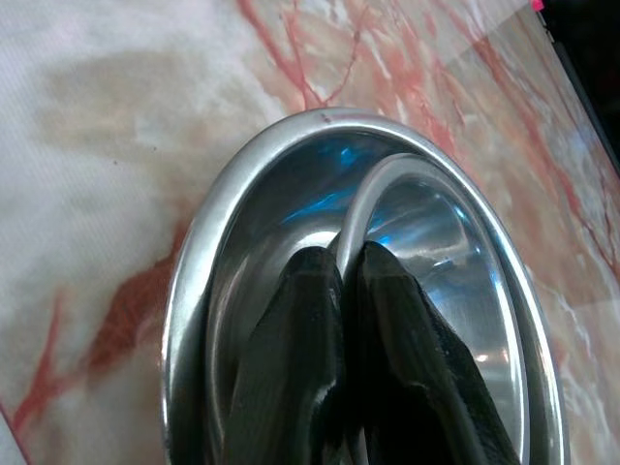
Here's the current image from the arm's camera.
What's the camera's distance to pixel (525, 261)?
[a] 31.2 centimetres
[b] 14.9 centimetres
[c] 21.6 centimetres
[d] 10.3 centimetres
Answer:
[a]
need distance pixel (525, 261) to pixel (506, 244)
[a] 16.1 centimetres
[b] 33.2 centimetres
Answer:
[a]
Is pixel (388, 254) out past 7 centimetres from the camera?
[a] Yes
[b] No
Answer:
[a]
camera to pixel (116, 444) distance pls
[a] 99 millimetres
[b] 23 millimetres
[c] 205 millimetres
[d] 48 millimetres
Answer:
[a]
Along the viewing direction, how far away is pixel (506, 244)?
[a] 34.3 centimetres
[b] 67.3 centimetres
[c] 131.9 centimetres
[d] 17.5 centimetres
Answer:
[d]
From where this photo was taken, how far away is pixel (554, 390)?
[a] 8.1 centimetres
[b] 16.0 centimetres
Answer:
[b]
